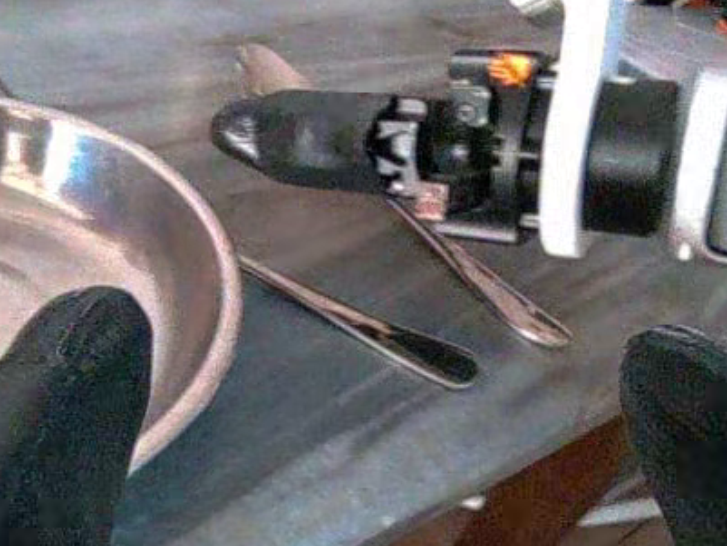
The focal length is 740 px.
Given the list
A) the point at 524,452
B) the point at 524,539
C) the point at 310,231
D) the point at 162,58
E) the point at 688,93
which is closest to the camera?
the point at 688,93

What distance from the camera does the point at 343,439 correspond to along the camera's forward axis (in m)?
0.219

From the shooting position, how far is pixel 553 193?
22.5 centimetres

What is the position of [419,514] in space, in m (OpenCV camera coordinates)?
(0.016, 0.071, 0.213)

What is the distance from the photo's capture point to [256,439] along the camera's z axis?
21.0 centimetres

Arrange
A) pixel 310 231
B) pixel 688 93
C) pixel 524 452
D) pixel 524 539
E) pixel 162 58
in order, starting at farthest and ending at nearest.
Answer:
pixel 524 539 → pixel 162 58 → pixel 310 231 → pixel 524 452 → pixel 688 93

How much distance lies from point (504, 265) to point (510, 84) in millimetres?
100

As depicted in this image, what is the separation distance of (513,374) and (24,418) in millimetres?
214

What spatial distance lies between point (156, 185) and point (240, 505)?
4.27 inches

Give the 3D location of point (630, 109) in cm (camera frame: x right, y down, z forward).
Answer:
(7.9, -4.8, 22.0)

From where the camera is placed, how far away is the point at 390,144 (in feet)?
0.801

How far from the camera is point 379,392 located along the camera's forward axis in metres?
0.238

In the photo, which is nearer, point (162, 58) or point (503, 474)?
point (503, 474)

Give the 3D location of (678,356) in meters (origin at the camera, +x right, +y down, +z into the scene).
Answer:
(0.038, 0.010, 0.090)

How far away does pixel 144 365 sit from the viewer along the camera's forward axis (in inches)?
3.87

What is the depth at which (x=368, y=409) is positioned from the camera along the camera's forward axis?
231mm

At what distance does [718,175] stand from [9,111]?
0.221 metres

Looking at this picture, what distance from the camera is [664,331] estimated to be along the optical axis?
9.7cm

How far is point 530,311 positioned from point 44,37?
0.857 feet

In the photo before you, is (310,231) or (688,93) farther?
(310,231)

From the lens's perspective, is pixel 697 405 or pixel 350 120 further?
pixel 350 120

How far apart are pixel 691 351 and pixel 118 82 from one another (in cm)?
30.7

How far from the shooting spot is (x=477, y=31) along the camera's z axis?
0.535 m
